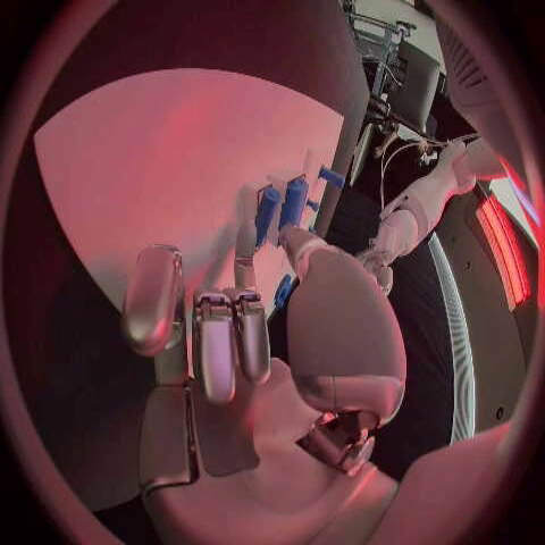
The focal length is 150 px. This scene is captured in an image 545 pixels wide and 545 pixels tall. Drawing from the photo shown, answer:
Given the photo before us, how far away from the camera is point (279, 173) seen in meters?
0.14

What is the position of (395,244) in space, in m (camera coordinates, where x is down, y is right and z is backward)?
(-0.051, 0.297, -0.283)

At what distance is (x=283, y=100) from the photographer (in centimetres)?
9.9

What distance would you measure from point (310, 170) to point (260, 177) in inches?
4.36

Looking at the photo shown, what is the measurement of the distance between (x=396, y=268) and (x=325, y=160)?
166.3 centimetres

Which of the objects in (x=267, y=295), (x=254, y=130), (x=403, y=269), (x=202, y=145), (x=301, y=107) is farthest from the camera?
(x=403, y=269)

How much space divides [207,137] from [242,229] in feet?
0.25

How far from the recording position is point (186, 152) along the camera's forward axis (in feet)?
0.22

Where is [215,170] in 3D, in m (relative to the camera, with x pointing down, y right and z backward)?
(-0.052, -0.034, -0.087)

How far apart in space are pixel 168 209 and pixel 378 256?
420mm

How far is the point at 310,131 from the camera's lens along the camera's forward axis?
0.505 ft

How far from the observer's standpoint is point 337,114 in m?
0.20

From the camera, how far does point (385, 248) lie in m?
0.30

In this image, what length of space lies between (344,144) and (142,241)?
0.46 m

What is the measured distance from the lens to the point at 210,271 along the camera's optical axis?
12.7cm

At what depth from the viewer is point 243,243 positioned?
0.15 metres

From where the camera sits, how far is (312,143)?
6.78 inches

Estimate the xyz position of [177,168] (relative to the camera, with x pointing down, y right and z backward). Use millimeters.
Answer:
(-44, -48, -66)

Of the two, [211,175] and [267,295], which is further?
[267,295]

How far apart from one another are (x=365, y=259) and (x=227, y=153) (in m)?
0.40

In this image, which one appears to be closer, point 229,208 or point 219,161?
point 219,161

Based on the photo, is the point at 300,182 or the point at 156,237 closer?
the point at 156,237

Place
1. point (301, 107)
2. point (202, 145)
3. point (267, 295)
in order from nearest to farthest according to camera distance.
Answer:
point (202, 145), point (301, 107), point (267, 295)
